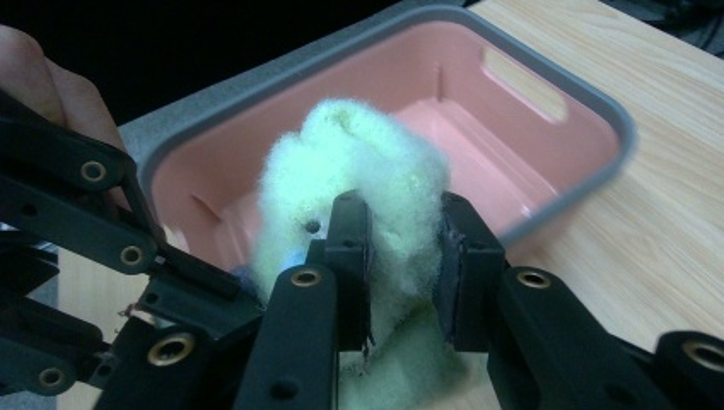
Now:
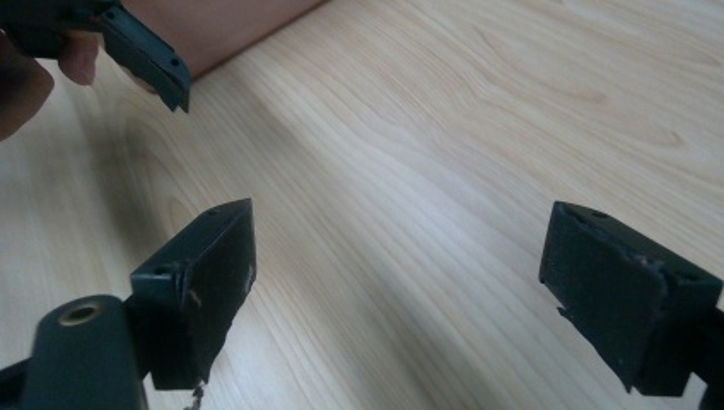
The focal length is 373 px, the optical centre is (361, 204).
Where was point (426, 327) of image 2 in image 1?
out of view
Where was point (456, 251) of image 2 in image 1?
out of view
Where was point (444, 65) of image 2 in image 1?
out of view
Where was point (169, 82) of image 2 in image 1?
moved
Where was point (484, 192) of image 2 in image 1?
out of view
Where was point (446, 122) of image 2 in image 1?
out of view
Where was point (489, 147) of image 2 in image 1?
out of view
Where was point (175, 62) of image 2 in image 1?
moved
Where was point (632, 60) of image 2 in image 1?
out of view
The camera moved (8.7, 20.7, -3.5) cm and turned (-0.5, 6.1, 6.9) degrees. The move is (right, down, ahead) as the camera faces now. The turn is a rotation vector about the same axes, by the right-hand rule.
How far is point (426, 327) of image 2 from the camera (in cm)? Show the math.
Match in image 1: out of view, so can't triangulate
Depth ≈ 15.8 cm
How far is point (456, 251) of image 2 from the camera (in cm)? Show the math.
Match in image 1: out of view, so can't triangulate
Depth ≈ 17.3 cm
